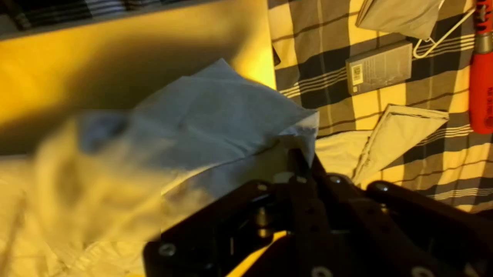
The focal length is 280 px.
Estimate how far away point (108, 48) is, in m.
0.29
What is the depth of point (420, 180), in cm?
105.6
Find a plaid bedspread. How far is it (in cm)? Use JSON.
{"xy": [308, 38], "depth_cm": 72.5}
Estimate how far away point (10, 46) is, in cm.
27.7
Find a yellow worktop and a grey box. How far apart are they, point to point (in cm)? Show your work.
Yellow worktop: at (35, 62), depth ~ 28.8 cm
Grey box: at (379, 69), depth ~ 78.7 cm
Gap across the image ~ 59.4 cm
Depth gap = 78.7 - 28.8 = 49.9 cm
Straight-line distance = sqrt(gap across the image**2 + depth gap**2) = sqrt(59.4**2 + 49.9**2) = 77.6 cm
